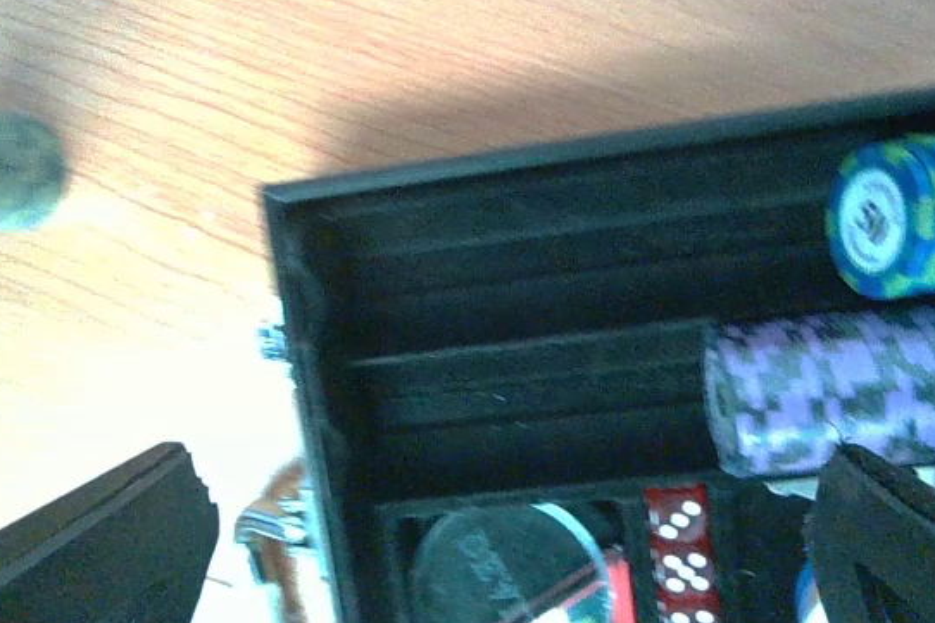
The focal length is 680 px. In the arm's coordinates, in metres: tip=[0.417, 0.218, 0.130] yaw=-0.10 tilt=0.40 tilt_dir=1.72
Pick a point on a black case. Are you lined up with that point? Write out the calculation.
Black case: pixel (501, 313)
Spot straight below the gripper: (542, 339)
Offset right in the image ≈ -0.013 m
Offset up in the image ≈ 0.005 m
Image right, in the arm's axes = (cos(yaw), sin(yaw)) = (cos(-0.10), sin(-0.10)) = (0.995, -0.100)
Image up, in the arm's axes = (-sin(yaw), cos(yaw)) = (0.100, 0.995)
Move = offset right × image right + offset up × image up = -0.013 × (0.995, -0.100) + 0.005 × (0.100, 0.995) = (-0.012, 0.006) m
Goal = tip + move = (0.417, 0.218) + (-0.012, 0.006) = (0.405, 0.224) m
Length of the move = √((-0.012)² + 0.006²) = 0.013 m
Lined up (within 0.02 m)? 0.013 < 0.02, so yes
